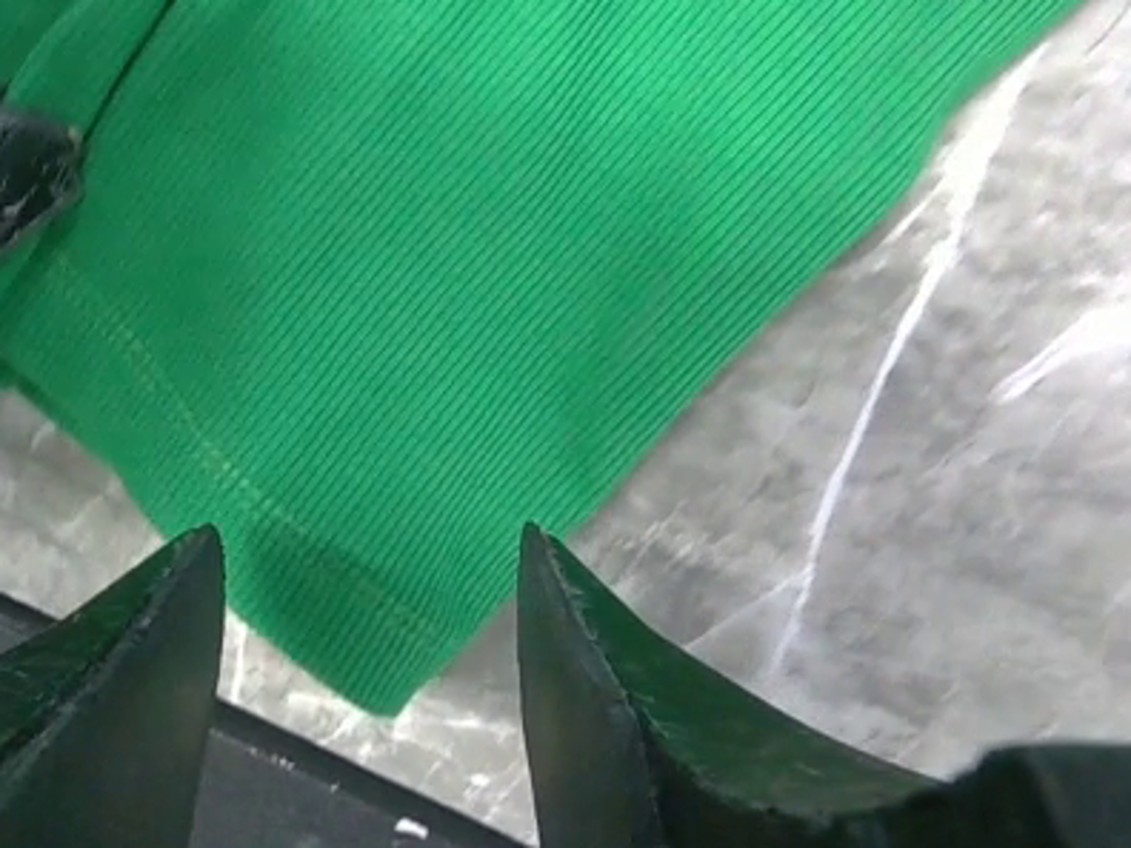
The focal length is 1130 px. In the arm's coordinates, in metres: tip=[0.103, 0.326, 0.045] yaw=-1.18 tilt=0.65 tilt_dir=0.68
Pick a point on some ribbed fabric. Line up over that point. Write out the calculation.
Ribbed fabric: pixel (492, 72)
Spot straight below the gripper: (407, 503)
Gap right in the picture ≈ 0.012 m
Gap up in the picture ≈ 0.063 m
Picture right, in the arm's axes = (cos(yaw), sin(yaw)) = (cos(-1.18), sin(-1.18)) = (0.381, -0.925)
Picture up, in the arm's axes = (-sin(yaw), cos(yaw)) = (0.925, 0.381)
Move = gap right × picture right + gap up × picture up = 0.012 × (0.381, -0.925) + 0.063 × (0.925, 0.381) = (0.063, 0.013) m
New position = tip + move = (0.103, 0.326) + (0.063, 0.013) = (0.166, 0.339) m
Distance to move = √(0.063² + 0.013²) = 0.064 m
Lined up before the move (within 0.02 m)? 0.064 ≥ 0.02, so no
